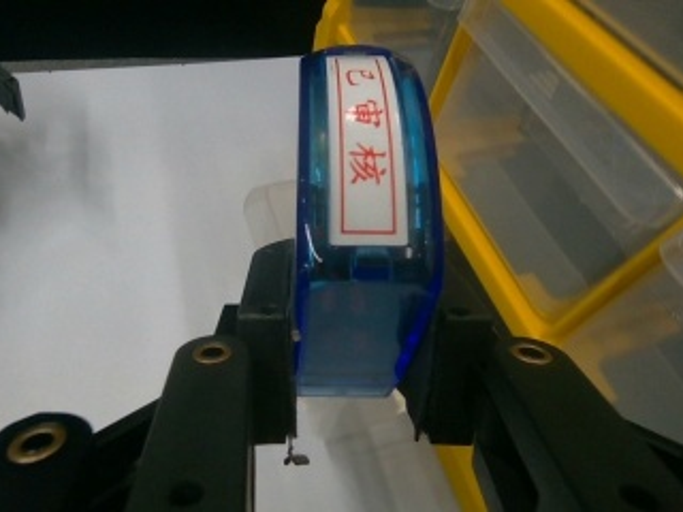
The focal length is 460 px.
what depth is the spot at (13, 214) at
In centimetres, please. Around 31.9 centimetres
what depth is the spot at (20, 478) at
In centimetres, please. Around 4.9 centimetres
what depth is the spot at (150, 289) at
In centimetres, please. Around 30.5 centimetres
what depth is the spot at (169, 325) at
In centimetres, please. Around 29.3 centimetres
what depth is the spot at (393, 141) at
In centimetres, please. Around 7.7 centimetres
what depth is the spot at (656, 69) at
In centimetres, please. Around 14.1 centimetres
